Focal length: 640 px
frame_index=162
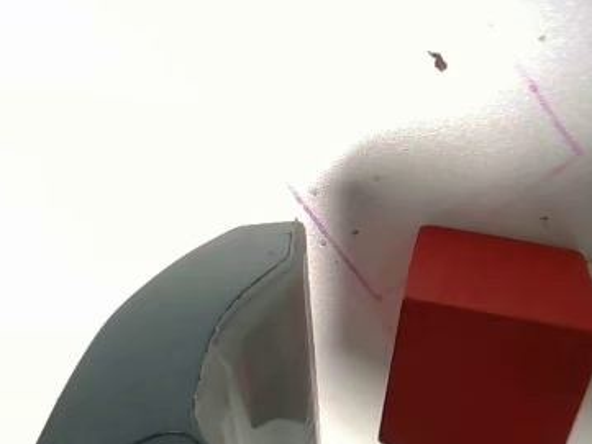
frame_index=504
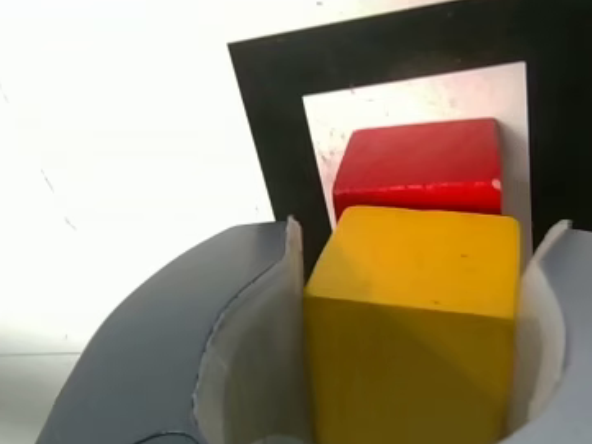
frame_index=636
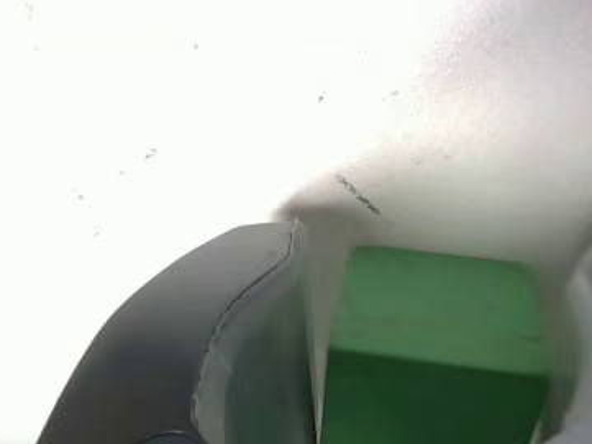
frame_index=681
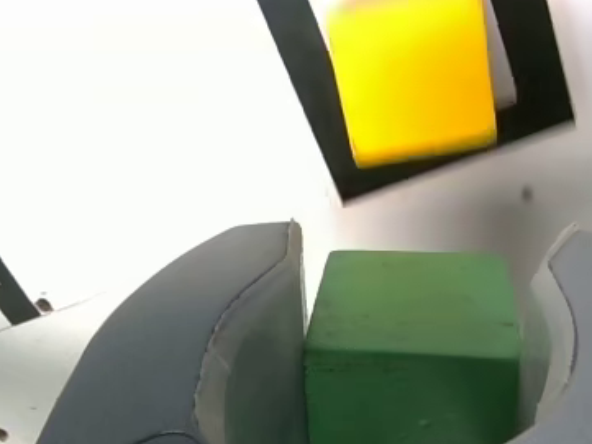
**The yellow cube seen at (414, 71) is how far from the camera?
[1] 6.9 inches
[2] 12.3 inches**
1

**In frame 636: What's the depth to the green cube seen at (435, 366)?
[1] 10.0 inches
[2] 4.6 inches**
2

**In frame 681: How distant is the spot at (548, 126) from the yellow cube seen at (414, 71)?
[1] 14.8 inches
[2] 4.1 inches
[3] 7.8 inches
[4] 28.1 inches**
2

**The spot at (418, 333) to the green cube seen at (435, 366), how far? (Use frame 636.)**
0.3 inches.

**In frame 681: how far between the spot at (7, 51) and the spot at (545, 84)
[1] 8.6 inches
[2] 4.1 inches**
1

